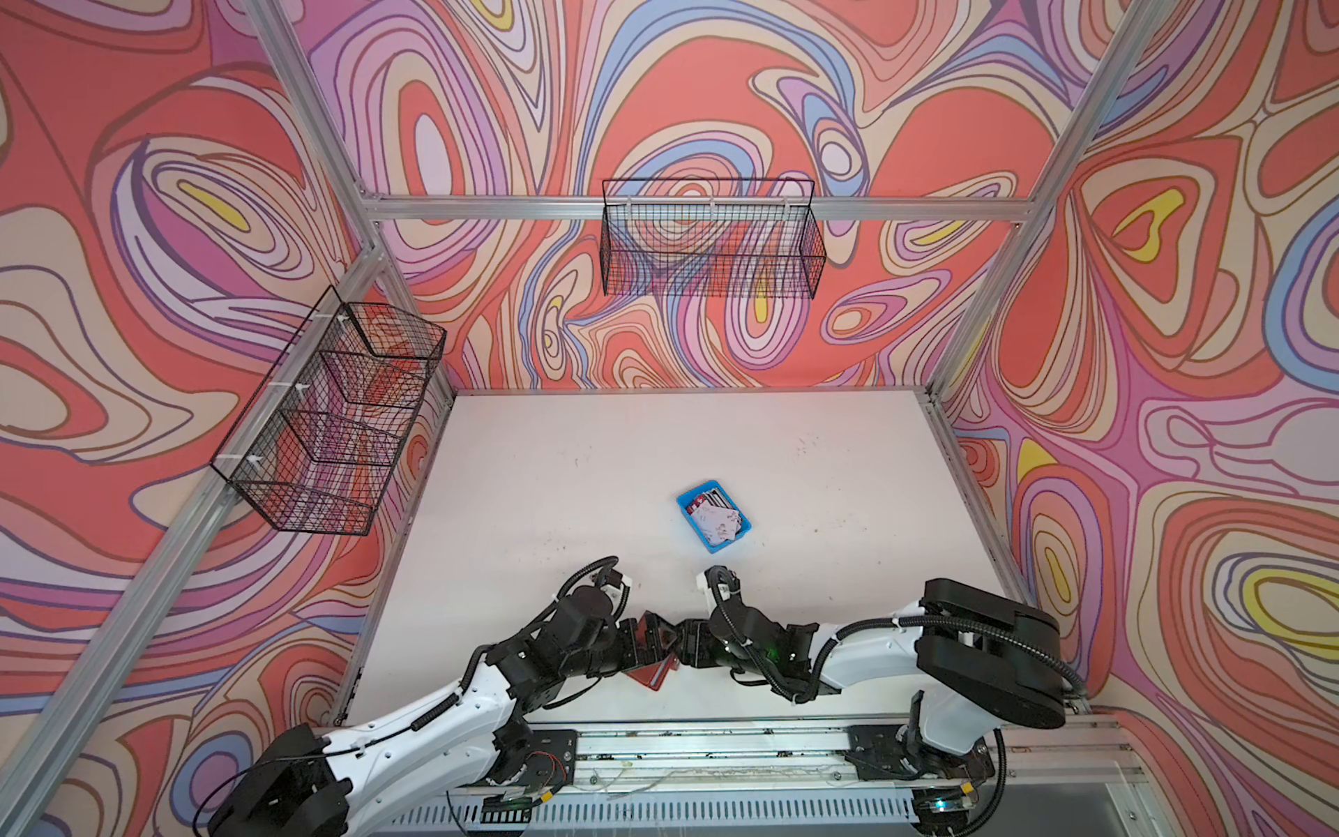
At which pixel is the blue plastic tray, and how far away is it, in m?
(684, 501), 1.007 m
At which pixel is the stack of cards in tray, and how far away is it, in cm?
(712, 501), 99.2 cm
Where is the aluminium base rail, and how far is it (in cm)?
(655, 779), 73.4 cm
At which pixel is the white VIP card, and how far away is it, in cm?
(720, 524), 95.5 cm
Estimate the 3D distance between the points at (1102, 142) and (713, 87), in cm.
62.4
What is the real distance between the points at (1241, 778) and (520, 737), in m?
0.87
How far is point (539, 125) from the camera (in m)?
0.85
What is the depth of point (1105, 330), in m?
0.79
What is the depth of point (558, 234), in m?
0.99
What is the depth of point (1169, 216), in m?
0.69
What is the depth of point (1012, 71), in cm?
79.9
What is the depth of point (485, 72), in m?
0.79
